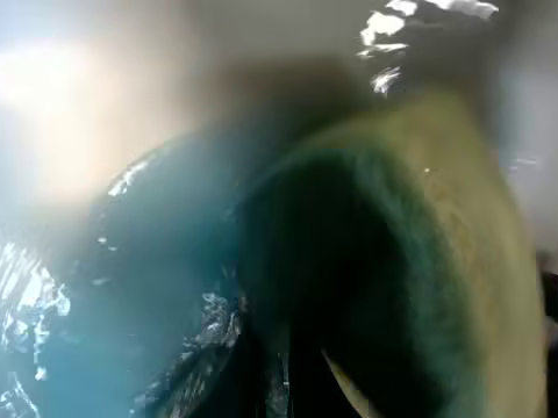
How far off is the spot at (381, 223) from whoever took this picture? 9.9 cm
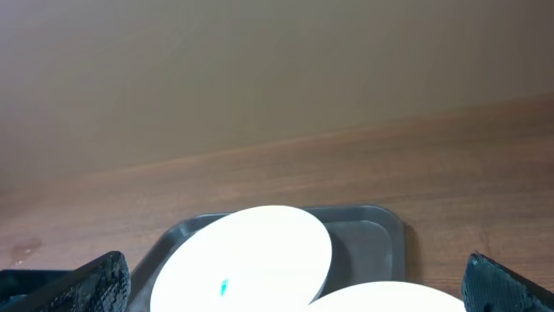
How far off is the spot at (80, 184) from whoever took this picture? 75.1 cm
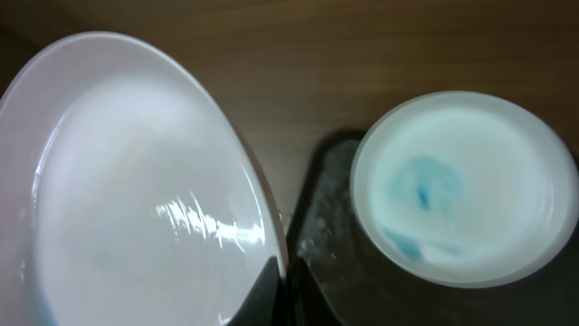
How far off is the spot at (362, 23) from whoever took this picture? 42.0 cm
